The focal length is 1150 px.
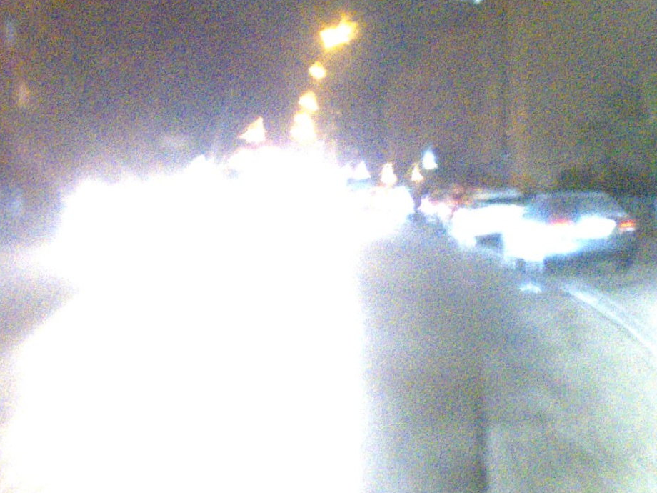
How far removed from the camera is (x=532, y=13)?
67.0 m

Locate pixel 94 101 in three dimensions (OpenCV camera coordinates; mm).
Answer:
(-9941, -5905, 49812)

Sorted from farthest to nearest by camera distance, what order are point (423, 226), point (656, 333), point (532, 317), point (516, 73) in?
point (516, 73) → point (423, 226) → point (532, 317) → point (656, 333)

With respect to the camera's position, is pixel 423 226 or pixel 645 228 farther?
pixel 423 226

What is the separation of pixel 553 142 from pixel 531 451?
62054 millimetres

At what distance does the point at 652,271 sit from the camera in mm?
20915

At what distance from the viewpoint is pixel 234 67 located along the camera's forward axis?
166 feet

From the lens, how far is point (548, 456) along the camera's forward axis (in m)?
6.64

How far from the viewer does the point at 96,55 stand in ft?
161

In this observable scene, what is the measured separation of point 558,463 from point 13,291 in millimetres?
12541

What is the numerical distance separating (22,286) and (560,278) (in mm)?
9533

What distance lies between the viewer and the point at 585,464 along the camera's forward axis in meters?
6.53

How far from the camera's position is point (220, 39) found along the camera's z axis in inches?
2020

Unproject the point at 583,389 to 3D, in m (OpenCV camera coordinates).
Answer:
(1.92, 1.03, 8.66)

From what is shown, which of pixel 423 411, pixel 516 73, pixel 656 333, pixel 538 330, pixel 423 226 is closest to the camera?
pixel 423 411

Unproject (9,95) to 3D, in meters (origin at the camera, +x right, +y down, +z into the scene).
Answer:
(-16.71, -7.60, 61.67)

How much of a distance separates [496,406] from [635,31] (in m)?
62.4

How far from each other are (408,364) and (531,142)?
58.9 m

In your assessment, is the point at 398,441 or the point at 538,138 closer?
the point at 398,441

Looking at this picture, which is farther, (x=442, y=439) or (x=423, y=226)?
(x=423, y=226)

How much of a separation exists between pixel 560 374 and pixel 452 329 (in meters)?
2.98

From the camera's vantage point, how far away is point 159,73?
48.6m

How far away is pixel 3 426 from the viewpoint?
25.2 ft
